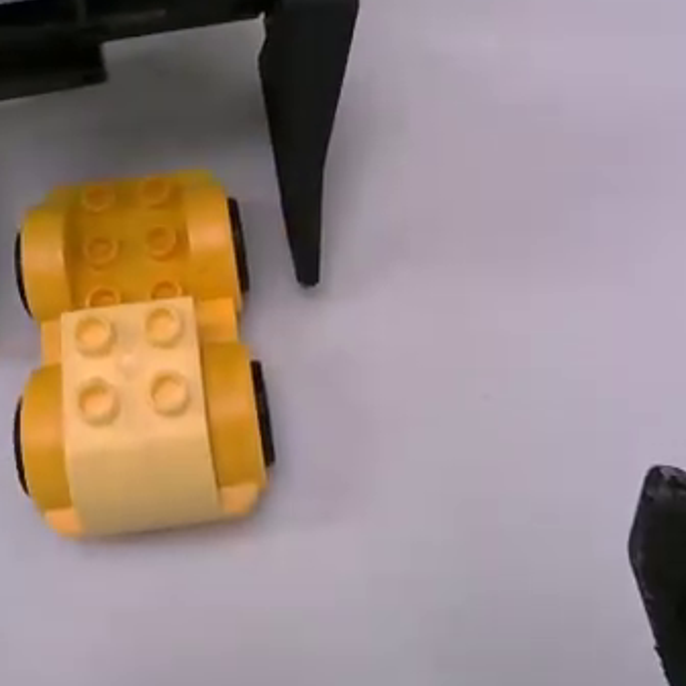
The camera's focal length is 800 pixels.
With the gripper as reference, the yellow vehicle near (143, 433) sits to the left.
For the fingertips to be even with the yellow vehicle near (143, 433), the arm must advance 2.6 inches.
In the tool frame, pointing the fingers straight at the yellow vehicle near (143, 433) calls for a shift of 0.9 inches left and 1.7 inches down.
